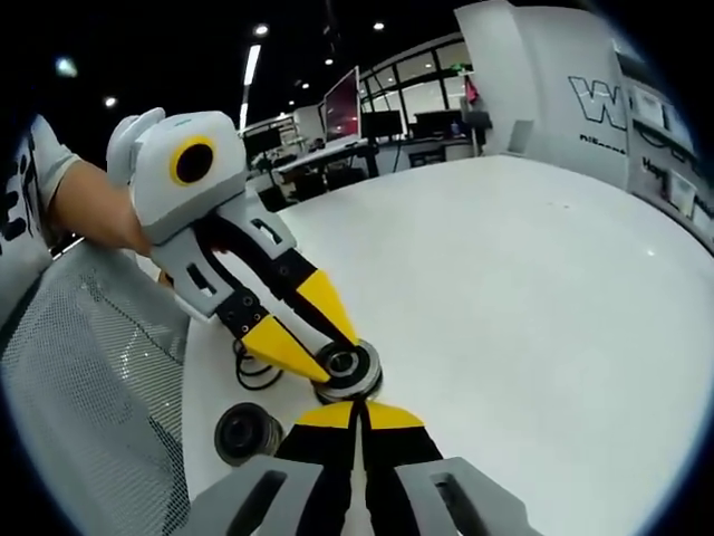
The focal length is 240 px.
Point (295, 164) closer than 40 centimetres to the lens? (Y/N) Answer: N.
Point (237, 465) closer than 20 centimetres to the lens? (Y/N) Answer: Y.
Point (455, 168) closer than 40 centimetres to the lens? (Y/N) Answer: N.
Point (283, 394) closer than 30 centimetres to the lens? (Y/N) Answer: Y.
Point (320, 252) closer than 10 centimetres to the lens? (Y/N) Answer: N.
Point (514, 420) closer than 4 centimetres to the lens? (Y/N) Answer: N.
